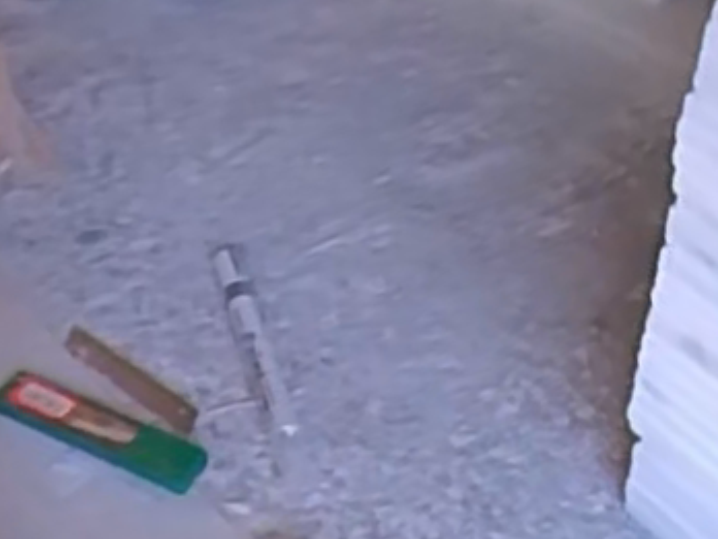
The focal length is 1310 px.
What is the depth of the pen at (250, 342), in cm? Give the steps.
Edges: (221, 244), (285, 436)
True span parallel to the image plane: about 10.8 cm
Apparent span = sqrt((285 - 221)^2 + (436 - 244)^2) = 202 px
Depth = focal length * true span / apparent span = 1310 * 10.8 / 202 = 70.0 cm
